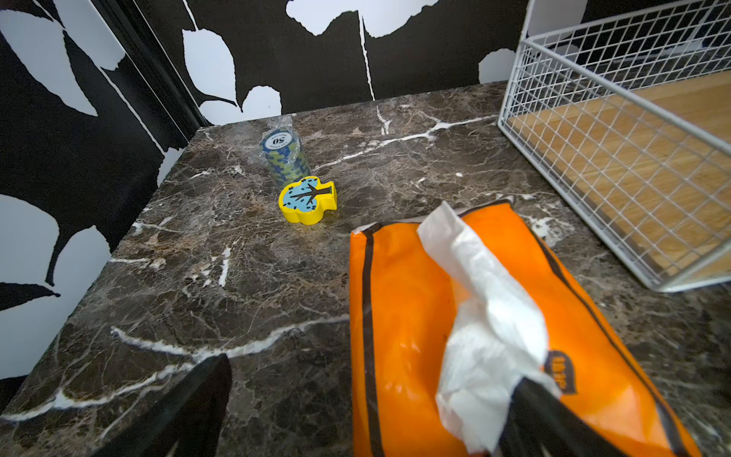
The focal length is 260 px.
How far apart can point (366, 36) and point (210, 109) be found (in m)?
0.270

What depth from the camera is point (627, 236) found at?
16.9cm

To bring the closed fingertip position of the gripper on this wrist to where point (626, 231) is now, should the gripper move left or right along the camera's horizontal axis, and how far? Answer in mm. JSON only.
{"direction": "right", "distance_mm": 182}

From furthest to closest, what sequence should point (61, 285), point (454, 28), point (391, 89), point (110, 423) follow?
point (391, 89) → point (454, 28) → point (61, 285) → point (110, 423)

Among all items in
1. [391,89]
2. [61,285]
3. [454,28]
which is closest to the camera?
[61,285]

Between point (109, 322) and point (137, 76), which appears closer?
point (109, 322)

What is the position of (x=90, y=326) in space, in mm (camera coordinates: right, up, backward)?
(-217, -80, -207)

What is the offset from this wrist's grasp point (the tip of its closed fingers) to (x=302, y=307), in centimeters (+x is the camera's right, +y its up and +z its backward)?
(-4.2, -0.9, -9.5)

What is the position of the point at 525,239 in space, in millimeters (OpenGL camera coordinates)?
(73, -7, -112)

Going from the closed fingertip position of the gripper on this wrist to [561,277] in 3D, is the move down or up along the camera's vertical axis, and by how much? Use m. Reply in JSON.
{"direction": "up", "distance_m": 0.030}

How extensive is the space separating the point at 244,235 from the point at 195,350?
0.319ft

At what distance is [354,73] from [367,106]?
0.182 ft

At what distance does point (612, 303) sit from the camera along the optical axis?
161 millimetres

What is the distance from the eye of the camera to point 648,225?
17.4 cm

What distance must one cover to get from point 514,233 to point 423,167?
164 mm

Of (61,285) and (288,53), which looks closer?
(61,285)

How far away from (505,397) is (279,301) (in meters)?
0.163

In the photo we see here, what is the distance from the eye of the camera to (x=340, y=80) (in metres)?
0.387

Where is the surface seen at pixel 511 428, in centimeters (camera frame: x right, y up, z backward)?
(4.0, -5.1, -6.8)

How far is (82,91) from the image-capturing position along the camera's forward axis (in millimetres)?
279

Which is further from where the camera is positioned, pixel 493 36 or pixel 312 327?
pixel 493 36

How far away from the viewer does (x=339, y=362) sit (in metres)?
0.163

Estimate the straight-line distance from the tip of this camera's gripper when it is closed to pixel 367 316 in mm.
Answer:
17

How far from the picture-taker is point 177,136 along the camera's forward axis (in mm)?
405

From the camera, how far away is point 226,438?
14.7 cm

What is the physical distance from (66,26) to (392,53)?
369 millimetres

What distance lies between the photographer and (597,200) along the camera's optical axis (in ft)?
0.632
